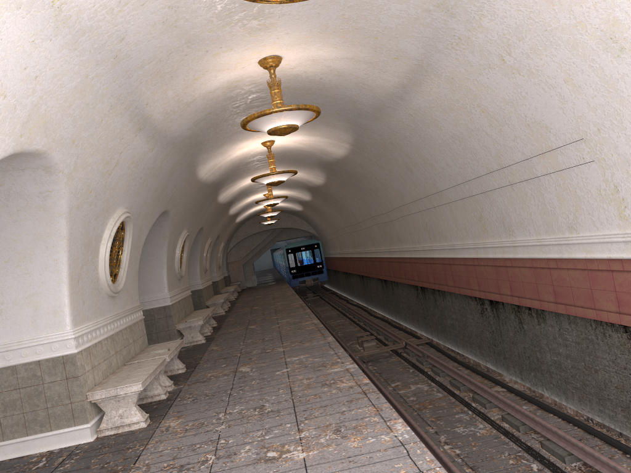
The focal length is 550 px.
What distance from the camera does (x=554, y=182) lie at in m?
6.06

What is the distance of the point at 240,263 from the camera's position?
32131 millimetres

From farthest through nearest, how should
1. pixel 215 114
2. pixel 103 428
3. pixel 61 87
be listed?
pixel 215 114 → pixel 103 428 → pixel 61 87

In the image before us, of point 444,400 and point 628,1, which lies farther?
point 444,400

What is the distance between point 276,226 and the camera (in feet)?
101

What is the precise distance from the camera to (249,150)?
1192 cm

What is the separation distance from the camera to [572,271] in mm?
6194

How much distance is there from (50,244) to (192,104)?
2568 millimetres

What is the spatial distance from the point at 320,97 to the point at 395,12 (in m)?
3.22

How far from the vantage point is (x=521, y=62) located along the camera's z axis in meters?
5.21

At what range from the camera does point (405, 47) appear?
6.12 m

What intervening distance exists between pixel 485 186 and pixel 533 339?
7.40 feet

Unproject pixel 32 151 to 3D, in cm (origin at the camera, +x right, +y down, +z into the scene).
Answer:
(-234, -71, 451)

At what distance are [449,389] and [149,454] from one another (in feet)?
17.7

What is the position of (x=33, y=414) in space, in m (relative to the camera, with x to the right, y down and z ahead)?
(-3.04, 1.93, 5.90)

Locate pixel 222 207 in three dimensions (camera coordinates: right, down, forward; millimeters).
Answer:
(-3043, -954, 17811)

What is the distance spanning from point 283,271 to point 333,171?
22584 millimetres

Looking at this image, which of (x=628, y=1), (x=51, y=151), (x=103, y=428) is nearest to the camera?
(x=628, y=1)

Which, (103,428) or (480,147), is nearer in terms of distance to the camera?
(103,428)

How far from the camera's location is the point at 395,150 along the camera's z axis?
32.3ft

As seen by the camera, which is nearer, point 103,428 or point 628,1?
point 628,1

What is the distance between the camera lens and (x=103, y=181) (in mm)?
6420

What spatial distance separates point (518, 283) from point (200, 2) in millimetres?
5455
